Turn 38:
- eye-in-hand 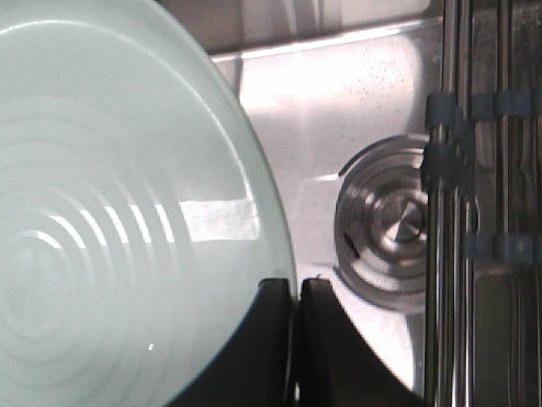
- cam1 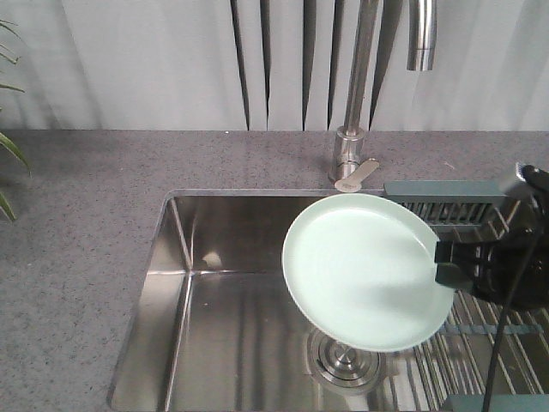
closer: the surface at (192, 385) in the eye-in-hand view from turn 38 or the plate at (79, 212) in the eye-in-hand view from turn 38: the surface at (192, 385) in the eye-in-hand view from turn 38
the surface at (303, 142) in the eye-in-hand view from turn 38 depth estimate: 0.476 m
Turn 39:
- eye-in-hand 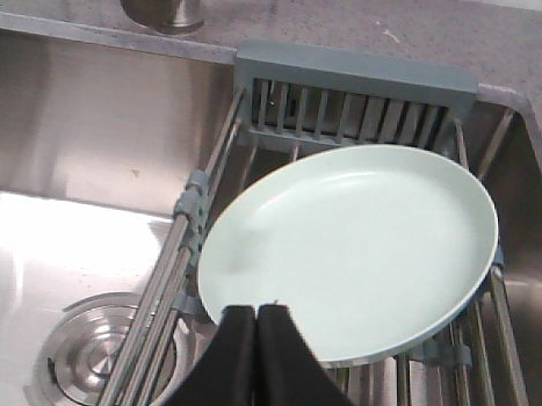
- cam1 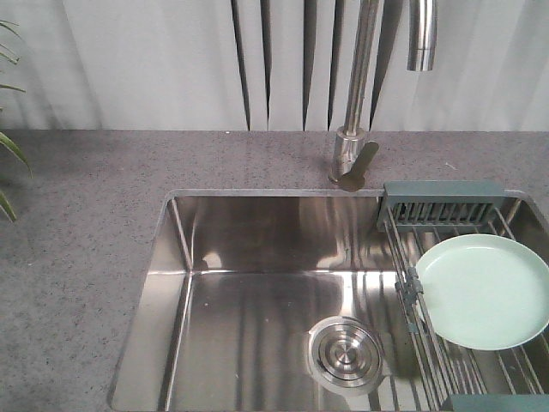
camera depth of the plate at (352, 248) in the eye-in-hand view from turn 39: 0.373 m
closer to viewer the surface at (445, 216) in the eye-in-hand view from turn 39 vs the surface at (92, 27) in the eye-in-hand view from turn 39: the surface at (445, 216) in the eye-in-hand view from turn 39
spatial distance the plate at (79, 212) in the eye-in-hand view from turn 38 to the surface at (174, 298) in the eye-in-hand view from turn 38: 0.043 m
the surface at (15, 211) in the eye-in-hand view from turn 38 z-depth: 0.182 m
